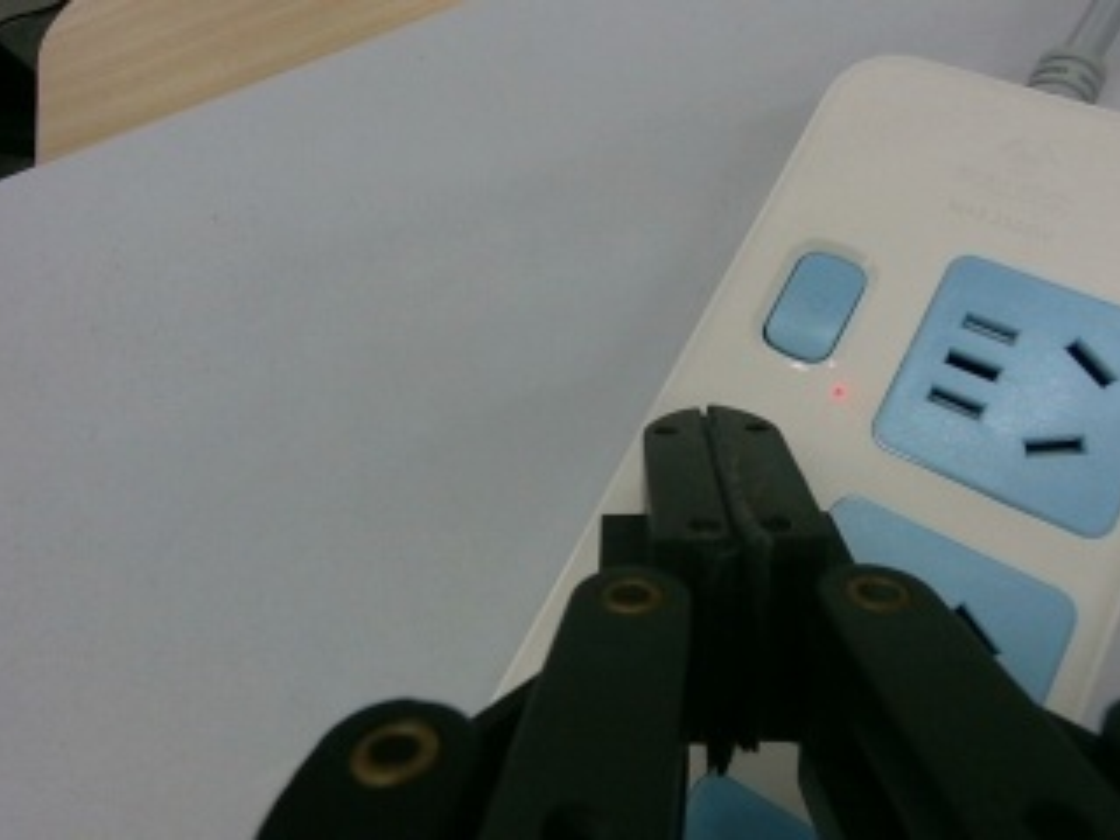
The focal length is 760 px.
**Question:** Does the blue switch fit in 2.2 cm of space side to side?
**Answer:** yep

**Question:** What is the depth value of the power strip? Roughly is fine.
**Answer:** about 11 cm

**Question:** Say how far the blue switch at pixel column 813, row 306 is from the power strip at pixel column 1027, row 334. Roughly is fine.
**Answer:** about 3 cm

